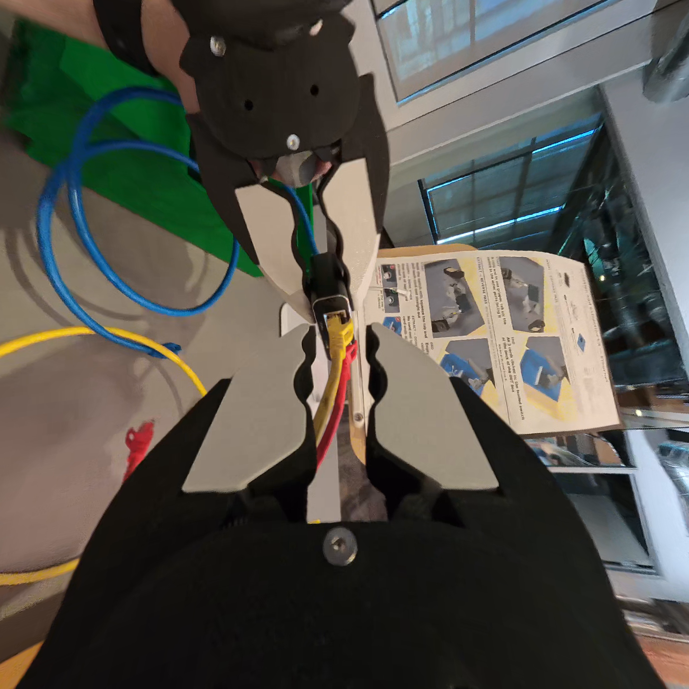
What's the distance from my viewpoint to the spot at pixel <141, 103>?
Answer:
32 centimetres
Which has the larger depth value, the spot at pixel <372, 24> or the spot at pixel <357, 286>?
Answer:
the spot at pixel <372, 24>
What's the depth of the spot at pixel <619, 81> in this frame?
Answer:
242 centimetres
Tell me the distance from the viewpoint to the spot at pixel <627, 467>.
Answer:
295 centimetres
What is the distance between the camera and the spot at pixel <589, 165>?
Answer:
378 centimetres
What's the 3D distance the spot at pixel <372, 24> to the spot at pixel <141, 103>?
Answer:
296 centimetres
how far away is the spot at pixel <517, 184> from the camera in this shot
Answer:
419 centimetres
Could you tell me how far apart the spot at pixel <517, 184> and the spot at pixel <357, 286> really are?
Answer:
524 centimetres
